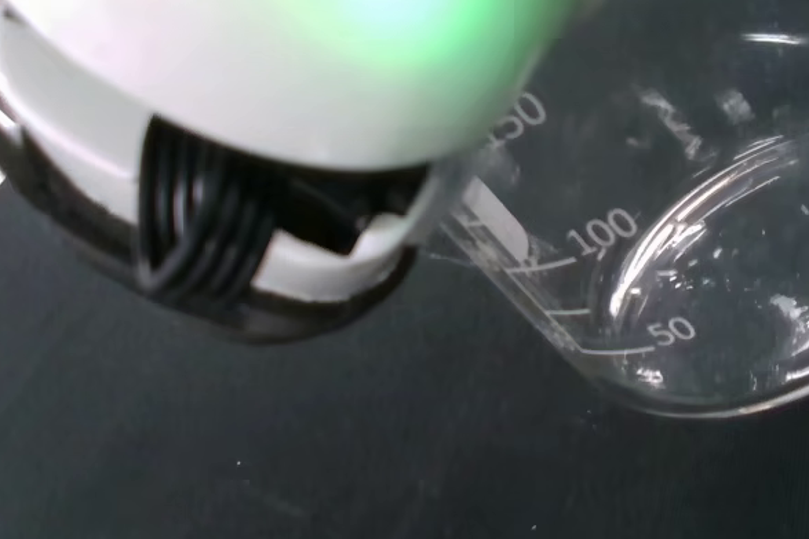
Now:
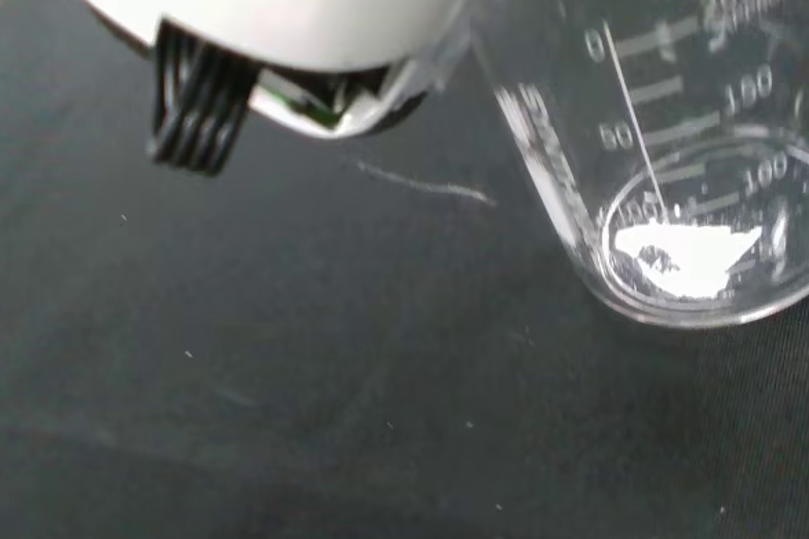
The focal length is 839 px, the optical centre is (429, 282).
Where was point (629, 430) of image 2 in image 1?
[715, 526]
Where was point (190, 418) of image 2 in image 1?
[242, 535]
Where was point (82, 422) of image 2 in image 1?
out of view
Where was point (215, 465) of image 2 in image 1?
out of view
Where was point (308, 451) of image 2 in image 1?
out of view
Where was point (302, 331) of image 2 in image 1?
[351, 431]
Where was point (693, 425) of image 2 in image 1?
[789, 515]
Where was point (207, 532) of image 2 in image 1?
out of view
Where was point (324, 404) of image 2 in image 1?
[377, 512]
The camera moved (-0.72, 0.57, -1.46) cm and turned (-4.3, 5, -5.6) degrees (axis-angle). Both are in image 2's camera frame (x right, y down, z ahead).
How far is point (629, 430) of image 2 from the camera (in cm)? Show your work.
Same point in image 1: (715, 526)
Lens distortion: small
Without the rotation = (715, 526) rotated by (4.3, -5, 5.6) degrees = (610, 476)
Parallax in y = 476 - 430 = 46 px
Pixels from centre = 476 - 282 = 194 px
Depth = (focal length * move down - pixels from centre * move ahead) / parallax = (839 * 0.57 - 194 * (-1.46)) / 46 = (478.23 - (-283.24)) / 46 = 761.47 / 46 = 16.6 cm
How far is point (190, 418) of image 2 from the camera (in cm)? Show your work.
Same point in image 1: (242, 535)
Lens distortion: small
Without the rotation = (242, 535) rotated by (4.3, -5, 5.6) degrees = (147, 450)
Parallax in x = 147 - 190 = -43 px
Pixels from centre = 147 - 429 = -282 px
Depth = (focal length * move right - pixels from centre * move ahead) / parallax = (839 * (-0.72) - (-282) * (-1.46)) / (-43) = (-604.08 - 411.72) / (-43) = -1015.8 / (-43) = 23.6 cm
